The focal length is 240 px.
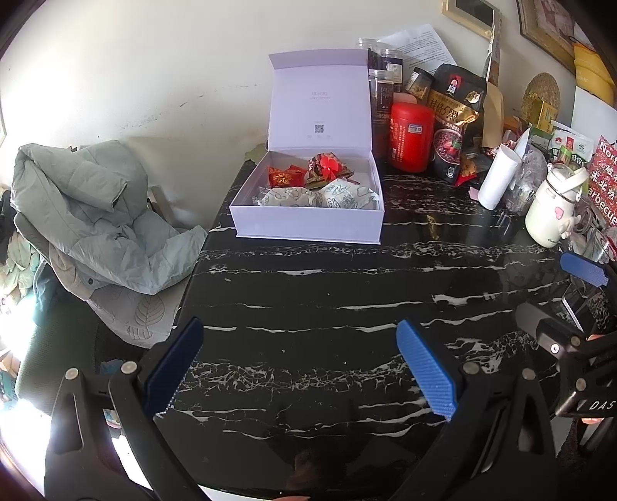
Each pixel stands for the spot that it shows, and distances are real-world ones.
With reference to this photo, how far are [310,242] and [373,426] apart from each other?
10.26 inches

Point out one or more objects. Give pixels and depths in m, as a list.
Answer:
- open lavender box (308, 219): 0.331 m

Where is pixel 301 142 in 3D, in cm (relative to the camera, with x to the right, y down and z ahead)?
(0.1, -22.6, 47.6)

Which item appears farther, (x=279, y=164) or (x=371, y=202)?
(x=279, y=164)

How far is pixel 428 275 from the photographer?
11.40 inches

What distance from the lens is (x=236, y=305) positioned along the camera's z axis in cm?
28.4

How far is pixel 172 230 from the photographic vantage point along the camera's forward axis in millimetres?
801

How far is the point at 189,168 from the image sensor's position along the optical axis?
2.456 feet

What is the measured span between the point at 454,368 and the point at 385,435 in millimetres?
166

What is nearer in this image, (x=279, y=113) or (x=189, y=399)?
(x=189, y=399)

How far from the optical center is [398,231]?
0.355m

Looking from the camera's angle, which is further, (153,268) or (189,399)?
(153,268)

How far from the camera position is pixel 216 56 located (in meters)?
0.484

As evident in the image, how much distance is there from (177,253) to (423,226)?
0.685 meters

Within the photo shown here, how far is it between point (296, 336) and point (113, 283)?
0.634 metres

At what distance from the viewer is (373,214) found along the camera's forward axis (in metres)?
0.306

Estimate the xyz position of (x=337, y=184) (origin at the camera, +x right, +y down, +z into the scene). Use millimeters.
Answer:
(58, -100, 369)

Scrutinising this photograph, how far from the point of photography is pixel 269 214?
33.5 centimetres
